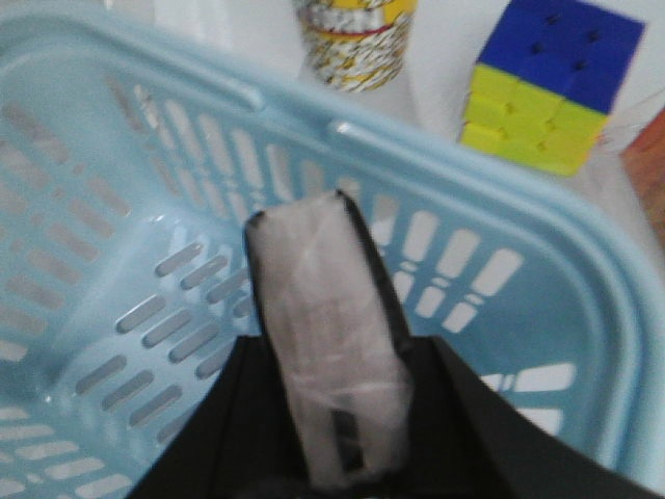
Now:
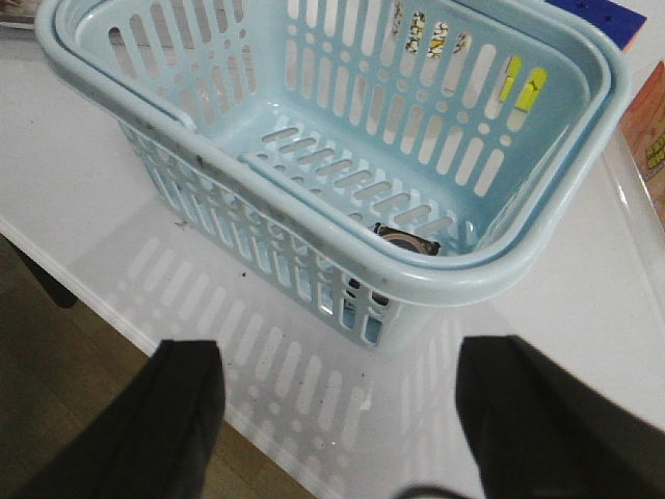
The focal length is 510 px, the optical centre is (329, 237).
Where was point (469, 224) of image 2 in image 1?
hidden
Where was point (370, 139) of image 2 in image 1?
hidden
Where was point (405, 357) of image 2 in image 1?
out of view
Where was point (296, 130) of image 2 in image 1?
[199, 248]
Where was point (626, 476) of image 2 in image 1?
on the gripper
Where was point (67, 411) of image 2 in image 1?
hidden
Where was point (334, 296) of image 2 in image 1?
out of view
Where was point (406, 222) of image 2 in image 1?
hidden
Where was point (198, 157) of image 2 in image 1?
out of view
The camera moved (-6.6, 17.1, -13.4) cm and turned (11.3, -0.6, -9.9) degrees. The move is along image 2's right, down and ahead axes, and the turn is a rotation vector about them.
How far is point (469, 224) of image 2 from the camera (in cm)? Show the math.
In image 1: hidden, so can't triangulate
Depth by eye ≈ 45.7 cm
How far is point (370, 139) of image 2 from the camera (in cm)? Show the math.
In image 1: hidden, so can't triangulate
Depth by eye ≈ 48.2 cm
